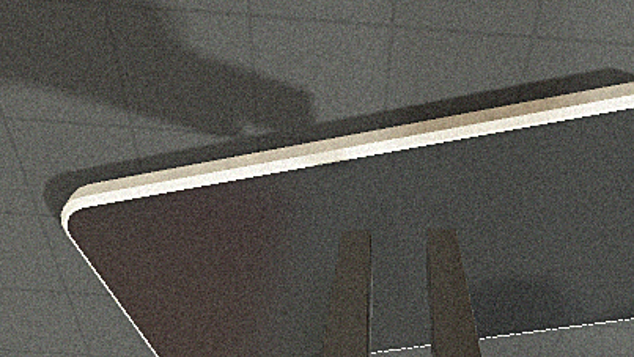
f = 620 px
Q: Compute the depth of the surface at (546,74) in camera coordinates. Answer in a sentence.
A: It's about 5.0 inches away.
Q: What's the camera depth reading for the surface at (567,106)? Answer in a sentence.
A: Its depth is about 4.9 inches.
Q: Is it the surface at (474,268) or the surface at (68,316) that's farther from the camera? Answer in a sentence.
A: The surface at (68,316) sits farther back.
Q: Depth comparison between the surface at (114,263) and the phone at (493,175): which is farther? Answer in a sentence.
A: The surface at (114,263) sits farther back.
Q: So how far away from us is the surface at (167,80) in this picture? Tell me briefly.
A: Around 5.5 inches.
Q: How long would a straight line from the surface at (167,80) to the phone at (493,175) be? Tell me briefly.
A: roughly 2.9 inches
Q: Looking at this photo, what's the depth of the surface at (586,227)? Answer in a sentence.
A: Its depth is about 5.5 inches.
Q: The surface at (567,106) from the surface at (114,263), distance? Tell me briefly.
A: Best guess: 4.5 inches.
